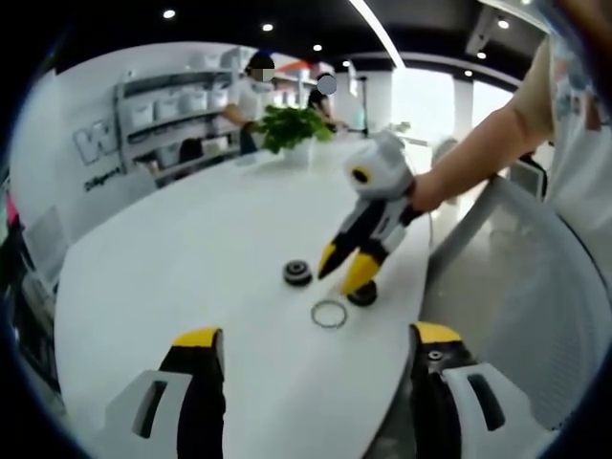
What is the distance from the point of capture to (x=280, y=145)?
83.1 cm

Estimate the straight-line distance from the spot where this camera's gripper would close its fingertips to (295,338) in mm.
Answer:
121

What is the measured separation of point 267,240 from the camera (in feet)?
1.287

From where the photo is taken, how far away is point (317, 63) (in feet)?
10.985

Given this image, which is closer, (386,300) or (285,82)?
(386,300)

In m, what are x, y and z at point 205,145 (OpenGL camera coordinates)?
(-1.276, 1.063, -2.018)

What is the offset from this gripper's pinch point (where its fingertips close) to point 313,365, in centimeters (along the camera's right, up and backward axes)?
(-0.3, -8.2, -7.1)

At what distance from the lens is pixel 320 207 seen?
0.503m

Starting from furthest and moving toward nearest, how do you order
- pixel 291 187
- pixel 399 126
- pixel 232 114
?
pixel 399 126 > pixel 232 114 > pixel 291 187

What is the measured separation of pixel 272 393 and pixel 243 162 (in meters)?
1.087

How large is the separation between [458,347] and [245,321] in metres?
0.237

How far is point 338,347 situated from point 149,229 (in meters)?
0.595

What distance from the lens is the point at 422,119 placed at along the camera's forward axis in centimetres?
383.7

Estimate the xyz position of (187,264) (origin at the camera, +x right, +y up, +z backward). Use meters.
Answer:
(-0.238, -0.056, -0.335)

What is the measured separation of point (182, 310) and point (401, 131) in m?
4.494

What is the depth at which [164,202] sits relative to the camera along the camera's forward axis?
0.656m

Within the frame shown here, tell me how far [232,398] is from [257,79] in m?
1.835

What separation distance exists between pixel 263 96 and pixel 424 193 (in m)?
1.613

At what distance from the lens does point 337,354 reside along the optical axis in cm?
19.7

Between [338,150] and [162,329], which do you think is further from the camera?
[338,150]

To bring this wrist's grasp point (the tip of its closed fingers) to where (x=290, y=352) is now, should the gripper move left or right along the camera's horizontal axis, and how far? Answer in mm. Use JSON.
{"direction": "left", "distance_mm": 28}

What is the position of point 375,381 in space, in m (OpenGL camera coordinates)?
(0.066, -0.152, -0.165)

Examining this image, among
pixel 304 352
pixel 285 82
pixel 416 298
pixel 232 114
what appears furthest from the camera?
pixel 285 82

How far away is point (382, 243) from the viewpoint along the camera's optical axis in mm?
207

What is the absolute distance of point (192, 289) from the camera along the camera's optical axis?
0.283m

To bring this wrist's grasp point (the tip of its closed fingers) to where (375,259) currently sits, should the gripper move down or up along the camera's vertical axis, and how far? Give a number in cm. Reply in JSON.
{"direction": "up", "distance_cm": 3.3}
